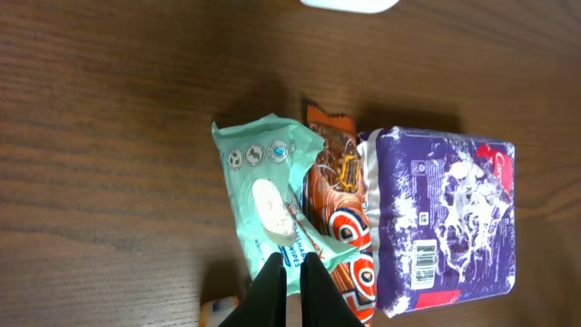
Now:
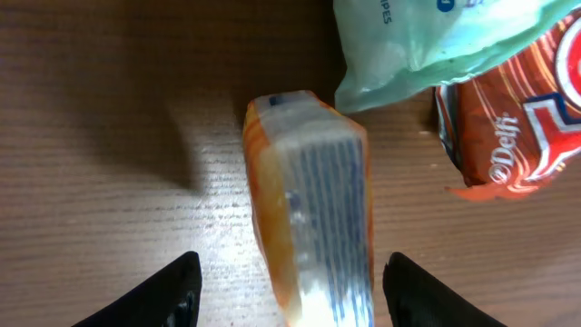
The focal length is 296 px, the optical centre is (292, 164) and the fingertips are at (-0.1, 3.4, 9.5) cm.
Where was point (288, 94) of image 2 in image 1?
[223, 301]
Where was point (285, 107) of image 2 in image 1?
[219, 314]
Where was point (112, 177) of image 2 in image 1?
out of view
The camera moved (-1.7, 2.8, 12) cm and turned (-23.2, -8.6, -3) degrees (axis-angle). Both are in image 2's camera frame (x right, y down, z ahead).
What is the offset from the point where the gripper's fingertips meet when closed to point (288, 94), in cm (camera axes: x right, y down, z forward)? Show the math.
In image 1: (223, 301)
Lens distortion: small
Corrected for the turn = (223, 301) rotated by (23.2, 8.6, 3) degrees = (270, 169)
Parallax in y = 169 - 94 = 75 px
Pixels from centre = 169 - 164 = 5 px
Depth = (focal length * move down - pixels from centre * move ahead) / parallax = (296 * 2.8 - 5 * 12) / 75 = (828.8 - 60) / 75 = 768.8 / 75 = 10.3 cm
Right of the camera = (x - centre x) * depth / focal length = (288 - 292) * 10.3 / 296 = -0.1 cm
Down from the camera = (y - centre y) * depth / focal length = (94 - 164) * 10.3 / 296 = -2.4 cm
From the fingertips = (right, down, depth) - fingertips = (-0.1, -2.4, 10.3) - (-0.1, 3.4, 9.5) = (0.0, -5.8, 0.8) cm
Is that point where the fingertips would close? no
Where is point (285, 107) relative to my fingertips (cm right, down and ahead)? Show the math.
In image 1: (219, 314)
Lens distortion: small
Corrected for the turn = (219, 314) rotated by (23.2, 8.6, 3) degrees = (267, 179)
Parallax in y = 179 - 107 = 72 px
Pixels from centre = 179 - 164 = 15 px
Depth = (focal length * move down - pixels from centre * move ahead) / parallax = (296 * 2.8 - 15 * 12) / 72 = (828.8 - 180) / 72 = 648.8 / 72 = 9.0 cm
Right of the camera = (x - centre x) * depth / focal length = (285 - 292) * 9.0 / 296 = -0.2 cm
Down from the camera = (y - centre y) * depth / focal length = (107 - 164) * 9.0 / 296 = -1.7 cm
From the fingertips = (right, down, depth) - fingertips = (-0.2, -1.7, 9.0) - (-0.1, 3.4, 9.5) = (-0.1, -5.1, -0.5) cm
Is that point where the fingertips would close? no
